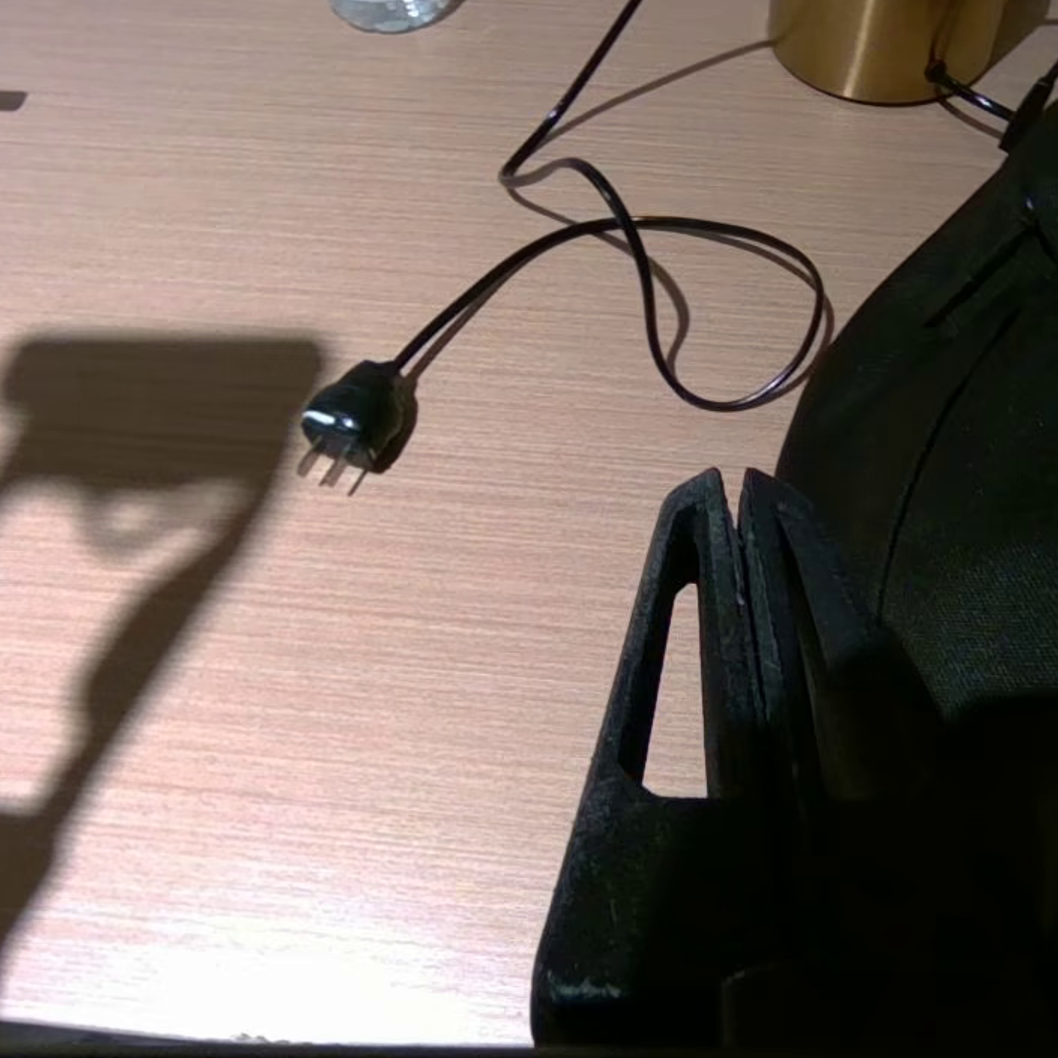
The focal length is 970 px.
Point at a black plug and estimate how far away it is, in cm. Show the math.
Location: (357, 413)
Opposite edges: (300, 423), (405, 423)
Size in the image = 405 - 300 = 105 px
Actual size: about 3.8 cm
Distance = focal length * actual size / size in the image = 970 * 3.8 / 105 = 35.1 cm
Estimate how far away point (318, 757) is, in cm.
31.4
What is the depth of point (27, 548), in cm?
35.2
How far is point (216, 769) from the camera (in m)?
0.31
